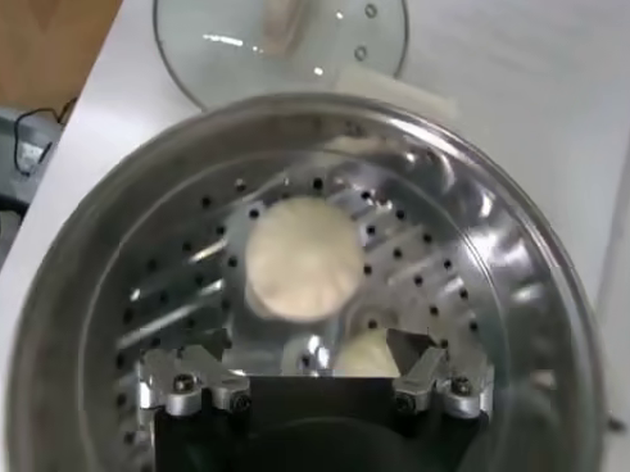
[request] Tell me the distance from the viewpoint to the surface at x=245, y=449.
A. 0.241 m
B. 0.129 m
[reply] B.
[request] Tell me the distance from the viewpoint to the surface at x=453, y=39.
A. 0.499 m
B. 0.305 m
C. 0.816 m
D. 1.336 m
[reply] A.
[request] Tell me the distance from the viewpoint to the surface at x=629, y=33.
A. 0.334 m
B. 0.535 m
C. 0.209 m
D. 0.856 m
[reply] B.
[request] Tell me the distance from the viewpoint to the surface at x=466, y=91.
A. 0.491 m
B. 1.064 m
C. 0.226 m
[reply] A.
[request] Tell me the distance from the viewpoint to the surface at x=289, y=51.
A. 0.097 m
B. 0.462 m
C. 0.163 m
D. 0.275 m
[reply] B.
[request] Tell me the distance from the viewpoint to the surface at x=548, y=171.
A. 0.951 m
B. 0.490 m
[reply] B.
